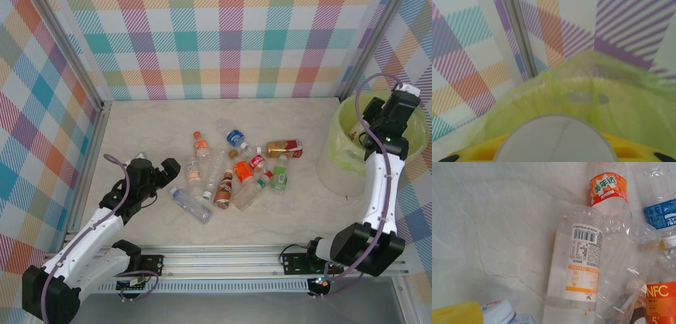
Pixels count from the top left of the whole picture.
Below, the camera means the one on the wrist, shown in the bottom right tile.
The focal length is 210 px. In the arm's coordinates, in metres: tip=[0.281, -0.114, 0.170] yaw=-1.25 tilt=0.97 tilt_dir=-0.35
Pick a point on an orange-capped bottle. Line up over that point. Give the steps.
Orange-capped bottle: pixel (607, 186)
Where the gripper would land: (491, 300)
Error right in the image ~ 0.131 m
Error up in the image ~ 0.145 m
Image right, in the arm's axes = (cos(yaw), sin(yaw)) = (cos(-1.25), sin(-1.25)) = (0.315, -0.949)
Image up, in the arm's axes = (-sin(yaw), cos(yaw)) = (0.949, 0.315)
Move = error right * image right + error up * image up = 0.131 * (0.315, -0.949) + 0.145 * (0.949, 0.315) = (0.179, -0.079) m
Goal = tip + move = (0.281, -0.114) + (0.179, -0.079) = (0.460, -0.193) m
Distance to move = sqrt(0.179**2 + (-0.079)**2) = 0.196 m
Lined up before the move (within 0.02 m)? 0.196 >= 0.02, so no
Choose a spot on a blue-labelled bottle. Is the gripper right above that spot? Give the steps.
Blue-labelled bottle: pixel (663, 213)
Where the gripper would land: (491, 300)
Error right in the image ~ 0.277 m
Error up in the image ~ 0.139 m
Image right, in the arm's axes = (cos(yaw), sin(yaw)) = (cos(-1.25), sin(-1.25)) = (0.315, -0.949)
Image up, in the arm's axes = (-sin(yaw), cos(yaw)) = (0.949, 0.315)
Move = error right * image right + error up * image up = 0.277 * (0.315, -0.949) + 0.139 * (0.949, 0.315) = (0.219, -0.219) m
Goal = tip + move = (0.281, -0.114) + (0.219, -0.219) = (0.500, -0.333) m
Distance to move = sqrt(0.219**2 + (-0.219)**2) = 0.310 m
Lined up (within 0.02 m)? 0.310 >= 0.02, so no
